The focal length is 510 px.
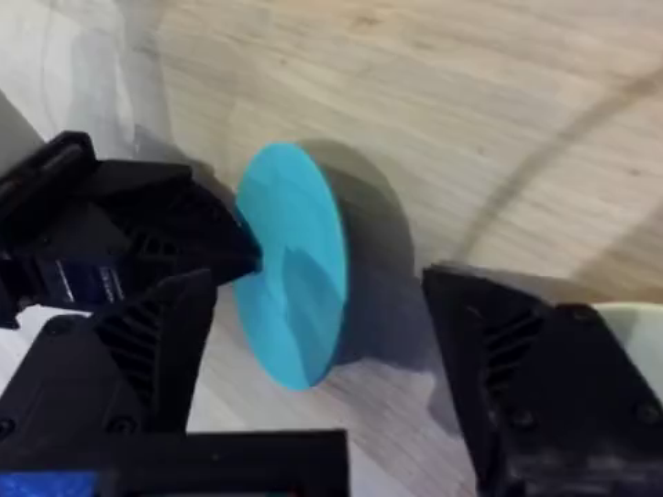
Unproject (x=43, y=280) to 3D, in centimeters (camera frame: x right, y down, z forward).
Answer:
(-13.6, 1.5, 23.4)

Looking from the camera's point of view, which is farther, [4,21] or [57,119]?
[4,21]

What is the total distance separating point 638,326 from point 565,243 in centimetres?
3.5

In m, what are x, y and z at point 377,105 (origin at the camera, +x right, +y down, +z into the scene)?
(0.020, -0.063, 0.220)

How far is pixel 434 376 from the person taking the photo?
223 millimetres

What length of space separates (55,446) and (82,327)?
43mm

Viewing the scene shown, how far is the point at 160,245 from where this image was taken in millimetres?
238

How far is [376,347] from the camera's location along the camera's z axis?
0.786 ft

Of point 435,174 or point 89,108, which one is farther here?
point 89,108

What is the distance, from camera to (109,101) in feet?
1.129

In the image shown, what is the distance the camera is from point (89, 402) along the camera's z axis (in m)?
0.113

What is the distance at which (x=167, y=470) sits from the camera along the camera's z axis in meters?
0.091

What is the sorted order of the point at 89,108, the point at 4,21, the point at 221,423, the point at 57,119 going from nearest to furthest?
the point at 221,423 → the point at 89,108 → the point at 57,119 → the point at 4,21

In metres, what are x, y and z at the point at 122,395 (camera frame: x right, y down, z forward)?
(-0.048, 0.034, 0.115)

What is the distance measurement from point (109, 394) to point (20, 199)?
0.518 feet

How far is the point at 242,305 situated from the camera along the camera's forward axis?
278mm

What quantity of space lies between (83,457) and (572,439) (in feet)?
0.312

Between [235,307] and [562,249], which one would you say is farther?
[235,307]

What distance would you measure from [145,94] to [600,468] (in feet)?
1.026

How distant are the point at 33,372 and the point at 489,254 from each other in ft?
0.520

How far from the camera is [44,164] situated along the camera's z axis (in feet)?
0.830

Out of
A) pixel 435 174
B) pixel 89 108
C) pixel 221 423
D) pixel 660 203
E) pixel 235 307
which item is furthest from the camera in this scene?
pixel 89 108

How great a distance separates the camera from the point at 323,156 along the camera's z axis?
24.1 cm
